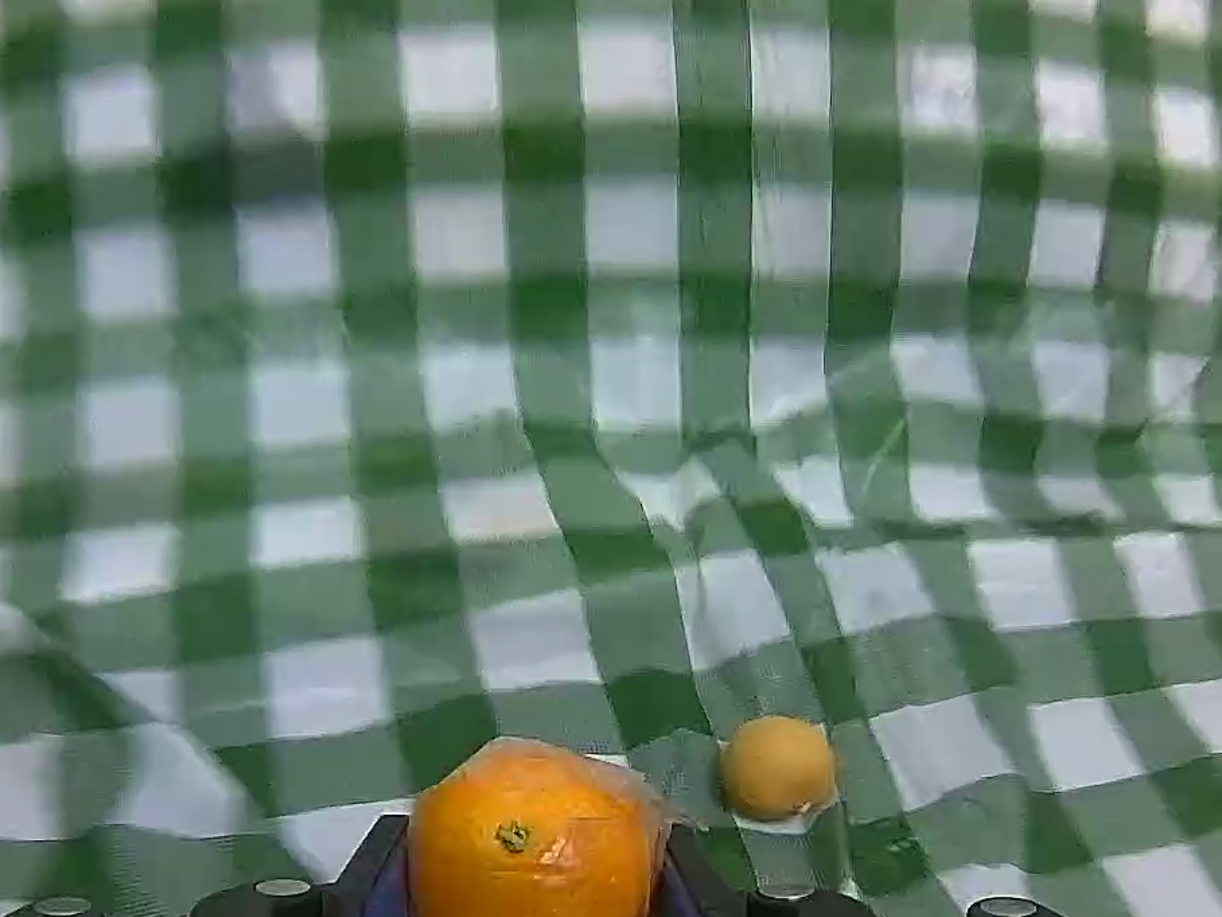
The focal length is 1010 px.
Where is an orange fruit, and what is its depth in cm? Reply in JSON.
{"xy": [533, 851], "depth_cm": 11.8}
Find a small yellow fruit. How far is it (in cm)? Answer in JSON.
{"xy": [781, 766], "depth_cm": 24.0}
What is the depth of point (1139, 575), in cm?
30.3
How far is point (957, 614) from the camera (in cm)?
28.5
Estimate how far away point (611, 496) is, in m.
0.33
